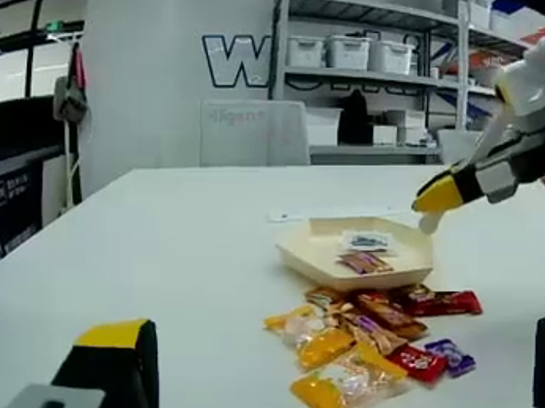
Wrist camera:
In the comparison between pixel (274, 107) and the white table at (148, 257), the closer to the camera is the white table at (148, 257).
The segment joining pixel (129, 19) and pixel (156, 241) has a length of 2.58 m.
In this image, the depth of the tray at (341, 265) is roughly 0.41 m.
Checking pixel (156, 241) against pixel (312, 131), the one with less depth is pixel (156, 241).
